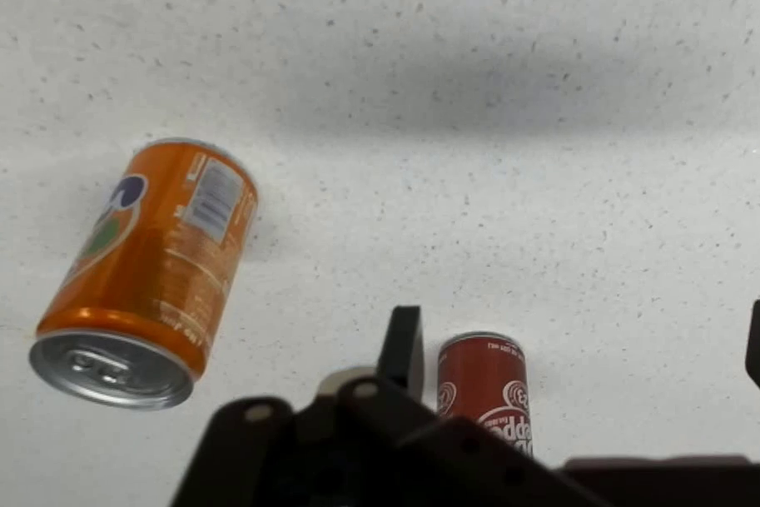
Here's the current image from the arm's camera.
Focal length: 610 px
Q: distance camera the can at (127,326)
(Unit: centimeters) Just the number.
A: 20.4
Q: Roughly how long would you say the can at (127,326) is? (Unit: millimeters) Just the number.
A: 113
